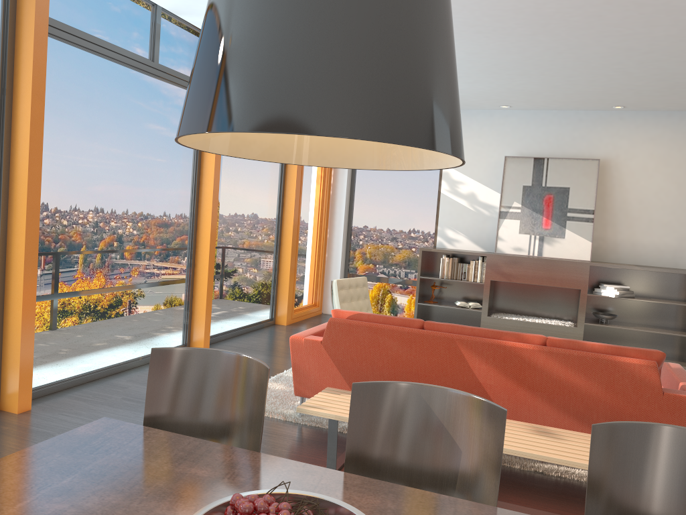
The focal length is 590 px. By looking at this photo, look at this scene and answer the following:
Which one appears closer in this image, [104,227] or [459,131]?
[459,131]

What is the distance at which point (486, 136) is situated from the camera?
837 cm

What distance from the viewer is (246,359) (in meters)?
2.12

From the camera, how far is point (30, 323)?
4.05 metres

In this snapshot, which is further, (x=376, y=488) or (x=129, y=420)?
(x=129, y=420)

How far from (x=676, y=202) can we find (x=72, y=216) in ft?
23.0

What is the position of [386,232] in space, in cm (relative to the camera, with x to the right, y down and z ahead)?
(65, -30, 899)

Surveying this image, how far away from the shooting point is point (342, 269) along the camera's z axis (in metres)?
9.14

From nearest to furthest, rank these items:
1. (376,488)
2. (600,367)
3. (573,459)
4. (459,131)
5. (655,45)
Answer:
(459,131) → (376,488) → (573,459) → (600,367) → (655,45)

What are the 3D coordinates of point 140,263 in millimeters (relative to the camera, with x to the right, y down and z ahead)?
(-1827, 104, 5356)

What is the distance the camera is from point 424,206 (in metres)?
8.78

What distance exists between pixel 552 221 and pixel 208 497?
23.1ft

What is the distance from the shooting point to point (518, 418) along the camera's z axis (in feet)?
12.1

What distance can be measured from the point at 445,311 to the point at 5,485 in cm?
731

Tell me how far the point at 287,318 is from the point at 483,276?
8.71 feet

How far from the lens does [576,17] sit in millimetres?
4567

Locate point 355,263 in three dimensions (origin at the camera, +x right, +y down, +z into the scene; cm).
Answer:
(19, 18, 918)

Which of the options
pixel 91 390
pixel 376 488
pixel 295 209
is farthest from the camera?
pixel 295 209

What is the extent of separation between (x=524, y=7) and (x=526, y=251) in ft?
13.2

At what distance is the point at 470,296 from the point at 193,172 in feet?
14.1

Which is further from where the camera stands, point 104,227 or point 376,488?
point 104,227

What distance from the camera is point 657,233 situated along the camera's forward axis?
25.1 feet

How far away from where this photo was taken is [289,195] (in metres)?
7.86
